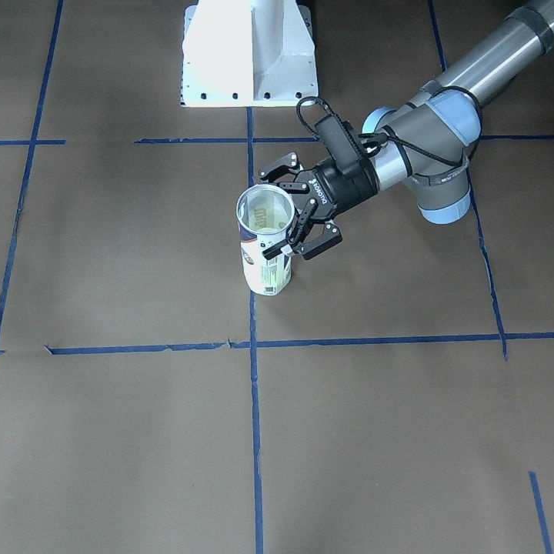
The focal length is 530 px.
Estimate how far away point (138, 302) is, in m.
0.85
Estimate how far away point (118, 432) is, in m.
0.78
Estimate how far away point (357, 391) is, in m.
0.81
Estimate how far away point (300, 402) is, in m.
0.81
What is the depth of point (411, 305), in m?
0.88
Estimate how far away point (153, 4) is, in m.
1.12
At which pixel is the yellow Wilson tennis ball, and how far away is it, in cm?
(261, 215), 75.9 cm
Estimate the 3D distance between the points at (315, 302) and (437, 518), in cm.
36.3
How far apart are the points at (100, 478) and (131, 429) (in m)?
0.08
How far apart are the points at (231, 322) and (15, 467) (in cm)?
36.9
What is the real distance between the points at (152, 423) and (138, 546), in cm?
16.2
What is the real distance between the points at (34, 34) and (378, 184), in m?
0.83
